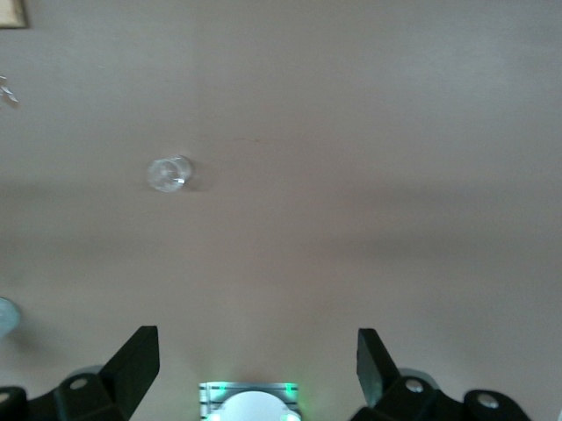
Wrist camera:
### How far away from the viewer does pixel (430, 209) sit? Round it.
Measured from the camera, pixel (430, 209) is 58cm away.

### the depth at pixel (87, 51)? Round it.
The range from the camera to pixel (87, 51) is 49cm.

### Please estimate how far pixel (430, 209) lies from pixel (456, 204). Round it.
The vector from pixel (430, 209) to pixel (456, 204) has a length of 4cm.

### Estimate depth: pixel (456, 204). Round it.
The depth of pixel (456, 204) is 57cm.

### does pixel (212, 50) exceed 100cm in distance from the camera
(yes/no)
no

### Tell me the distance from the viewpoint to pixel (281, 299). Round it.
The estimated depth of pixel (281, 299) from the camera is 62cm.

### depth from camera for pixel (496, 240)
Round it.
As far as I can tell, pixel (496, 240) is 60cm from the camera.

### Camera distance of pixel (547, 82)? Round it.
Looking through the camera, pixel (547, 82) is about 52cm away.

